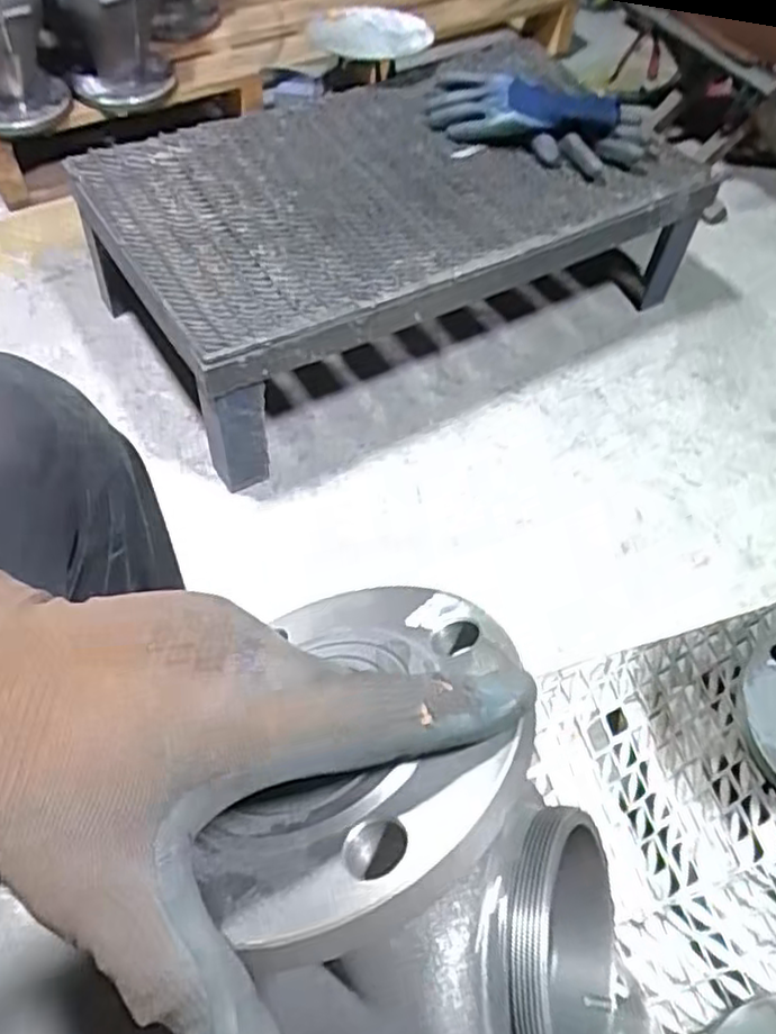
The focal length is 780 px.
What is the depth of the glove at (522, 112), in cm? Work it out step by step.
Edge pixels: (426, 108), (620, 108)
True size ≈ 24.4 cm
Size in the image = 620 − 426 = 194 px
Distance = focal length × true size / size in the image = 780 × 24.4 / 194 = 98.1 cm
